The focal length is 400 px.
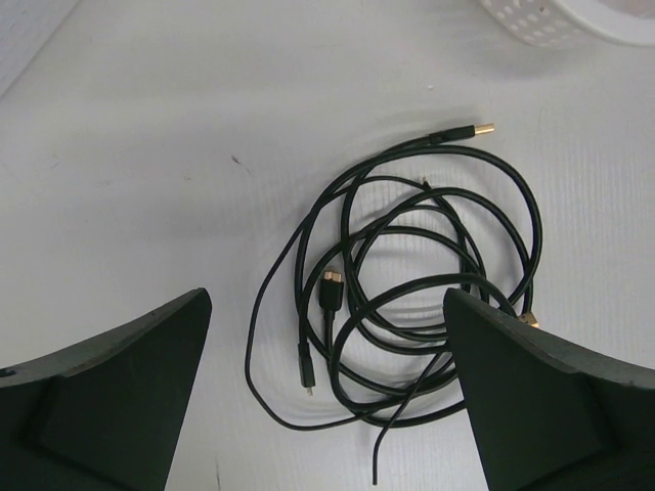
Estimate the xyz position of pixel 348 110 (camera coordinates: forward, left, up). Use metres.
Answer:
(0.258, -0.012, 0.091)

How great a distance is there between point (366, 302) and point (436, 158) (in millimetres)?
106

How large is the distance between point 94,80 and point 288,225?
0.493 ft

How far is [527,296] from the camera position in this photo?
0.28 metres

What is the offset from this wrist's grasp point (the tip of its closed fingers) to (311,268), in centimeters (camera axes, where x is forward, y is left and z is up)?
(12.1, 1.1, 0.6)

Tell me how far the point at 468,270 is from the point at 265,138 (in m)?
0.16

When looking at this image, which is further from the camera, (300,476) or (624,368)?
(300,476)

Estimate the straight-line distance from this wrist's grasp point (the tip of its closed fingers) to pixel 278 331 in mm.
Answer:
137

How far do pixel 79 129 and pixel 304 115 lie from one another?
14.3 cm

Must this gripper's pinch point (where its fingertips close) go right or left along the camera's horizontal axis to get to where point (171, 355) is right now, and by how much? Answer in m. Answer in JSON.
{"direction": "left", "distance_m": 0.044}

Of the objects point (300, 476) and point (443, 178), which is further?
point (300, 476)

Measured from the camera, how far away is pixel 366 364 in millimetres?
283

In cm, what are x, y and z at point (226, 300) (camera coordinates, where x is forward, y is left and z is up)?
(27.1, 7.0, -3.3)

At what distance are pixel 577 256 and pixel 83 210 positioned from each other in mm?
337

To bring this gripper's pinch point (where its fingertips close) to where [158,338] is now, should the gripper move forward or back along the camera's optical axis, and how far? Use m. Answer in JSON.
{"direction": "back", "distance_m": 0.043}

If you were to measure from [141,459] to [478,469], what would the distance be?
0.28 metres

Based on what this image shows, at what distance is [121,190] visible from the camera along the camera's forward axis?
258 mm

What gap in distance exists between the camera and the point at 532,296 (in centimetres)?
27.4

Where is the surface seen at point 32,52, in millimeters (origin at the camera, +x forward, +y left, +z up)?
(239, 179, 120)

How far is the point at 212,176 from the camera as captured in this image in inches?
10.21

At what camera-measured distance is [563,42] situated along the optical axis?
0.23 m

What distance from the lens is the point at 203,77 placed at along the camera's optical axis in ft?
0.82

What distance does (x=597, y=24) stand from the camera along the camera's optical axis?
0.18 meters

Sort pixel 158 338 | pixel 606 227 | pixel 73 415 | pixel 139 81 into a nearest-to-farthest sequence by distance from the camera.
pixel 73 415 < pixel 158 338 < pixel 139 81 < pixel 606 227

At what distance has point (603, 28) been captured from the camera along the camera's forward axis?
6.93 inches

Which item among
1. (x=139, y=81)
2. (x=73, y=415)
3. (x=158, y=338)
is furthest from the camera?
(x=139, y=81)

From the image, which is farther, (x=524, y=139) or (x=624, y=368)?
(x=524, y=139)
